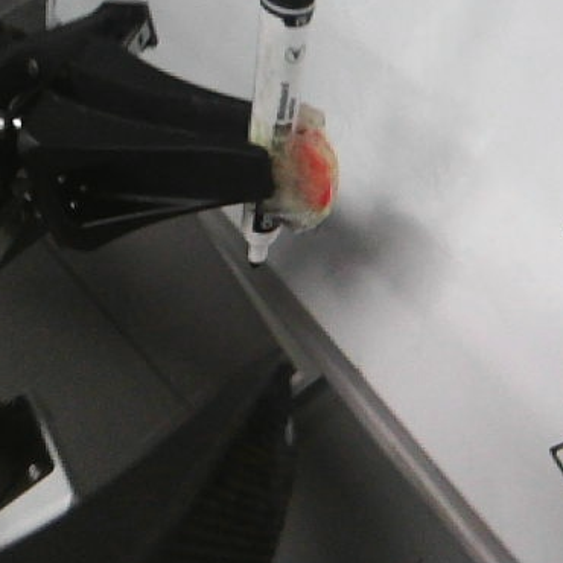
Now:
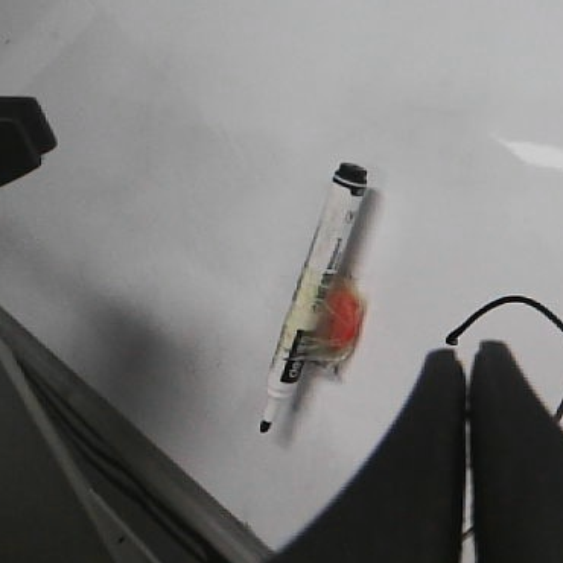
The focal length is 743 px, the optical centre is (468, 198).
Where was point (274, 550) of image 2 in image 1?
[384, 398]
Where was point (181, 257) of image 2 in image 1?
hidden
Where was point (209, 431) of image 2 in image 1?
[322, 273]
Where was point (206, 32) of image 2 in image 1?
out of view
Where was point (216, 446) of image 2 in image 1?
[329, 289]
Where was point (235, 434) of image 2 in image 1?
[346, 281]
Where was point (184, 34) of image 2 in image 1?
out of view
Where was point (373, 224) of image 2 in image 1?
[489, 84]
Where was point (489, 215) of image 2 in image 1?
out of view
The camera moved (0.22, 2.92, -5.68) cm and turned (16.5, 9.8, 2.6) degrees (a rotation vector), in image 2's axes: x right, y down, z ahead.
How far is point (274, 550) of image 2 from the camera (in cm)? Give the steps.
Same point in image 1: (384, 398)
Lens distortion: small
With the camera's turn undone = (384, 398) rotated by (-16.5, -9.8, -2.6) degrees = (246, 676)
Parallax in y = 676 - 550 = 126 px
Pixels from centre = 676 - 198 = 478 px
Depth = (focal length × move down - pixels from centre × move ahead) / parallax = (743 × 2.92 - 478 × (-5.68)) / 126 = (2169.56 - (-2715.04)) / 126 = 4884.6 / 126 = 38.8 cm
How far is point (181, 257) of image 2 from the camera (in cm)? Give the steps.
Same point in image 1: hidden, so can't triangulate
Depth by eye ≈ 45.6 cm
